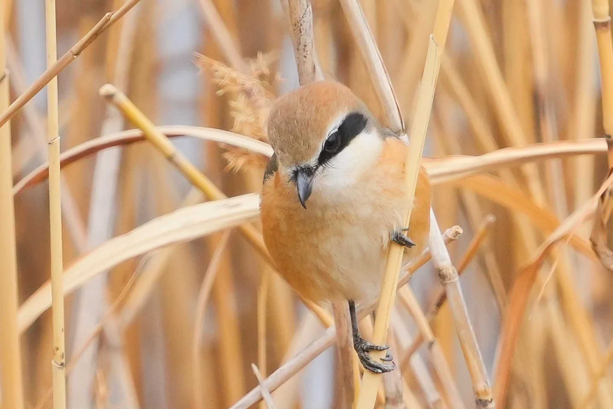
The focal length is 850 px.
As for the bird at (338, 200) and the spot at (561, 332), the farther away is the spot at (561, 332).
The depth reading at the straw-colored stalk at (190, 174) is 33.8 centimeters.
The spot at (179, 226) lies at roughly 32.5 centimeters from the camera.
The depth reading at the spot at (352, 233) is 29.5 centimeters.
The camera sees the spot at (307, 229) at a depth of 29.9 centimeters.
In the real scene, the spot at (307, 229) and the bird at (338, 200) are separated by 1.7 centimeters, point to point.
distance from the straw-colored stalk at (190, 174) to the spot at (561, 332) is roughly 18.4 centimeters
